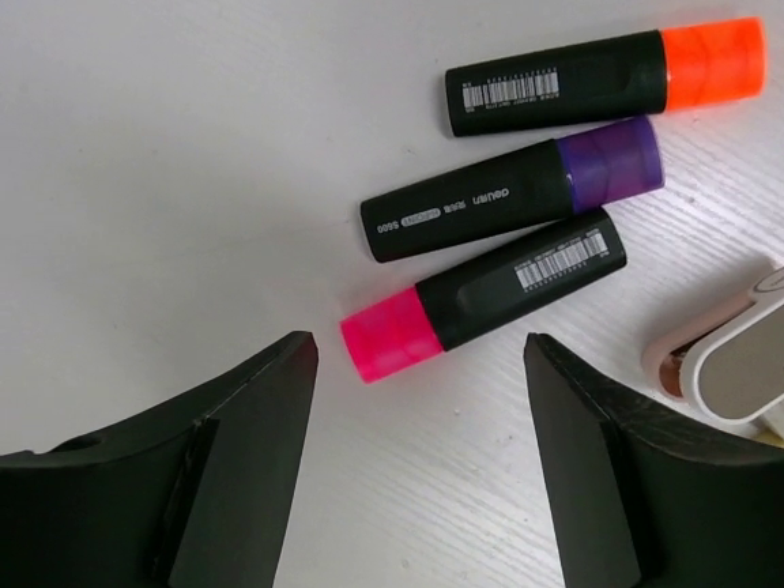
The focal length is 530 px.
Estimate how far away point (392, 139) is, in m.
0.198
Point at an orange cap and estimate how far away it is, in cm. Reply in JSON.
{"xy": [715, 63], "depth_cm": 17.1}
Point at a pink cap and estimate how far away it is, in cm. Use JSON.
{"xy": [392, 334], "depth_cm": 19.0}
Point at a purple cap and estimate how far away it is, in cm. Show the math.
Position in the image: (611, 165)
Opposite edges: (568, 176), (657, 150)
Span in pixels = √((657 − 568)² + (176 − 150)²) = 93 px
Actual span ≈ 3.0 cm
Distance from the camera = focal length × actual span / span in pixels = 530 × 3.0 / 93 = 17.1 cm
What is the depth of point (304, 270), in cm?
20.6
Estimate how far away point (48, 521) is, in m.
0.052
